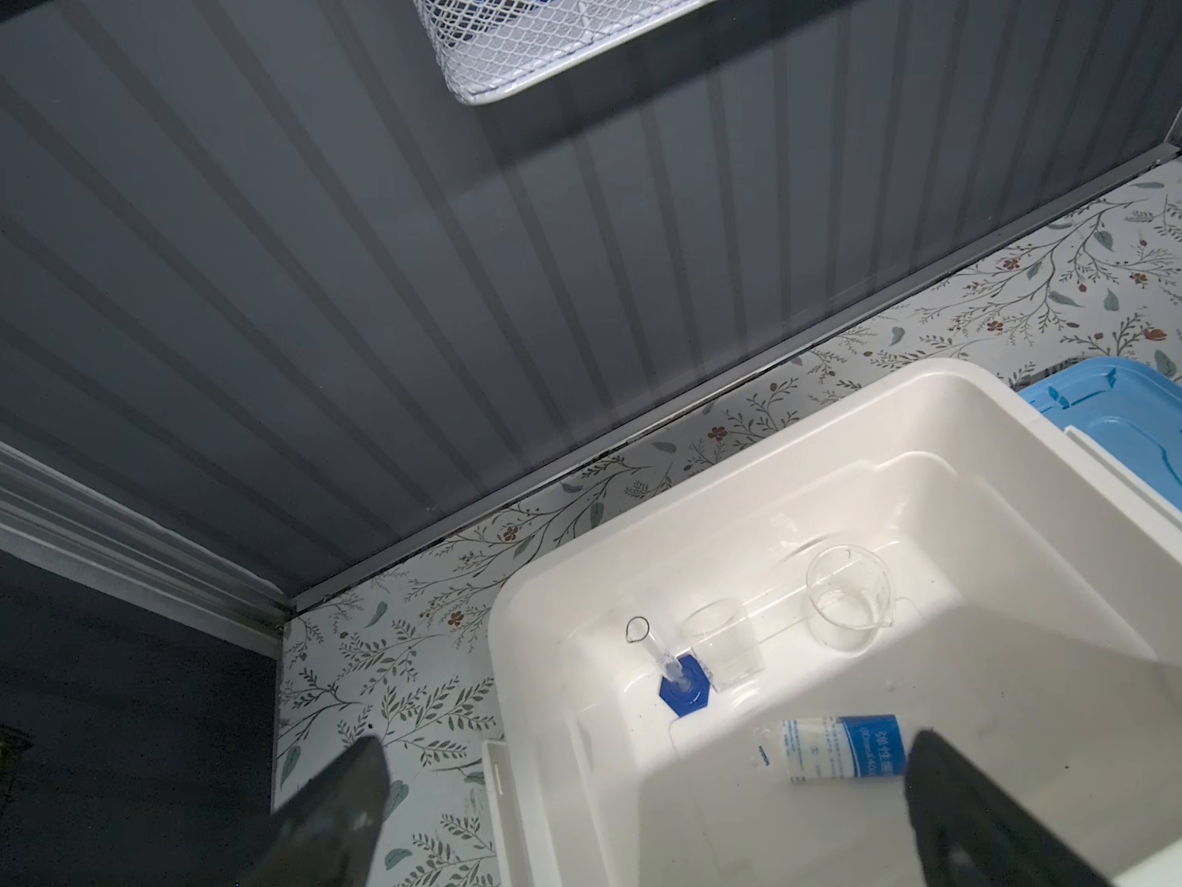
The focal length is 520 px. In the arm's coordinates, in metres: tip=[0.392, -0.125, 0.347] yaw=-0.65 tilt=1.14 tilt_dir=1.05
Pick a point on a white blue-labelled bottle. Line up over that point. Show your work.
White blue-labelled bottle: pixel (842, 749)
Spot straight below the gripper: (769, 862)
Gap right in the image ≈ 0.057 m
Gap up in the image ≈ 0.055 m
Image right, in the arm's axes = (cos(yaw), sin(yaw)) = (cos(-0.65), sin(-0.65)) = (0.796, -0.605)
Image up, in the arm's axes = (-sin(yaw), cos(yaw)) = (0.605, 0.796)
Move = gap right × image right + gap up × image up = 0.057 × (0.796, -0.605) + 0.055 × (0.605, 0.796) = (0.079, 0.009) m
Target = tip + move = (0.392, -0.125) + (0.079, 0.009) = (0.471, -0.116) m
Distance to move = √(0.079² + 0.009²) = 0.080 m
Lined up to begin with (within 0.02 m)? 0.080 ≥ 0.02, so no
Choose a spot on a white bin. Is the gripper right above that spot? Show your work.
White bin: pixel (861, 481)
Spot straight below the gripper: (769, 862)
Gap right in the image ≈ 0.102 m
Gap up in the image ≈ 0.200 m
Image right, in the arm's axes = (cos(yaw), sin(yaw)) = (cos(-0.65), sin(-0.65)) = (0.796, -0.605)
Image up, in the arm's axes = (-sin(yaw), cos(yaw)) = (0.605, 0.796)
Move = gap right × image right + gap up × image up = 0.102 × (0.796, -0.605) + 0.200 × (0.605, 0.796) = (0.202, 0.097) m
Target = tip + move = (0.392, -0.125) + (0.202, 0.097) = (0.594, -0.028) m
Distance to move = √(0.202² + 0.097²) = 0.224 m
Lined up (within 0.02 m)? 0.224 ≥ 0.02, so no
